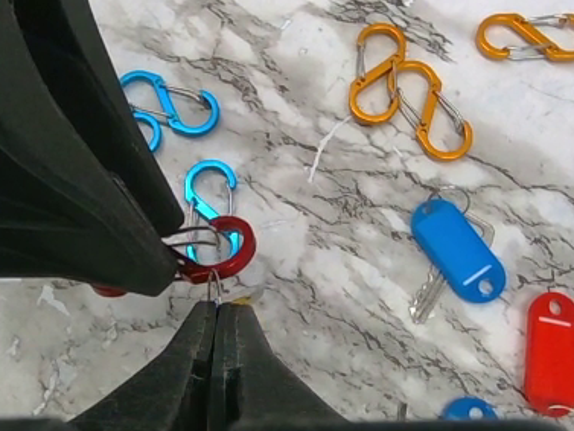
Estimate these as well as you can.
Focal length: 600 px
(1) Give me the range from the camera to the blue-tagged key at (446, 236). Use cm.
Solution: roughly 24.8 centimetres
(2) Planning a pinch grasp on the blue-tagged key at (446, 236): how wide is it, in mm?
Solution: roughly 22 millimetres
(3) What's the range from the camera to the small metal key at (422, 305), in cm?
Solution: roughly 24.6 centimetres
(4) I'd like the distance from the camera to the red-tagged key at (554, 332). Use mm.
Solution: roughly 235 millimetres
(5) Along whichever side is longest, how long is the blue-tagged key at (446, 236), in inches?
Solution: roughly 1.9 inches
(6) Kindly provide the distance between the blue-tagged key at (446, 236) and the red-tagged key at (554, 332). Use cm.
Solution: roughly 5.6 centimetres
